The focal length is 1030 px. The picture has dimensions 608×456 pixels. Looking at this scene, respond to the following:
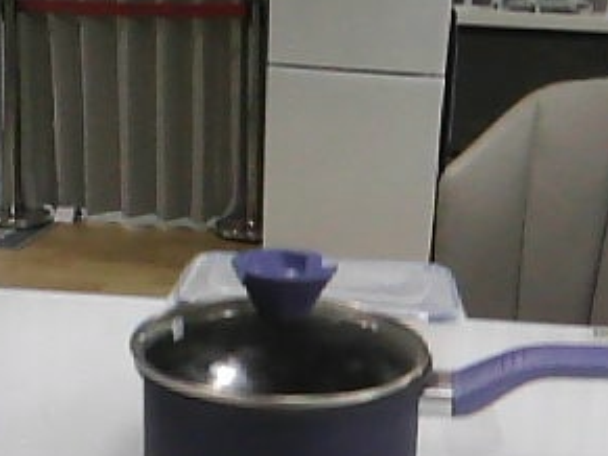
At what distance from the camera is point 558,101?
1617 millimetres

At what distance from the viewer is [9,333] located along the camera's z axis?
849mm

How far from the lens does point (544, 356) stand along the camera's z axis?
22.60 inches

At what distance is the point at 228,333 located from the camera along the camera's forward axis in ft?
1.95

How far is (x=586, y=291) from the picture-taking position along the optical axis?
1.61m

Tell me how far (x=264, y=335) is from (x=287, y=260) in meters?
0.05

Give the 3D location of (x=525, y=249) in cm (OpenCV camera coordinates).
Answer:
(35.1, 3.5, 162.1)

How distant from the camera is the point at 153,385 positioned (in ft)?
1.79

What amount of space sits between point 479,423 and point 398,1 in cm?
266.6

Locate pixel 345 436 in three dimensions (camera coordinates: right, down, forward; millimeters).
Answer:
(22, 108, 530)

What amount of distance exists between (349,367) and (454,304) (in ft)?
0.58

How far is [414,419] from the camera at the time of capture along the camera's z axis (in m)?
0.58

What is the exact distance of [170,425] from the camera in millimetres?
542

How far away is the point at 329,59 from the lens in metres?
3.32

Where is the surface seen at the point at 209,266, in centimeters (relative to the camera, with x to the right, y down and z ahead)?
(-7.1, 2.9, 78.1)

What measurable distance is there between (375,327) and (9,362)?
322mm
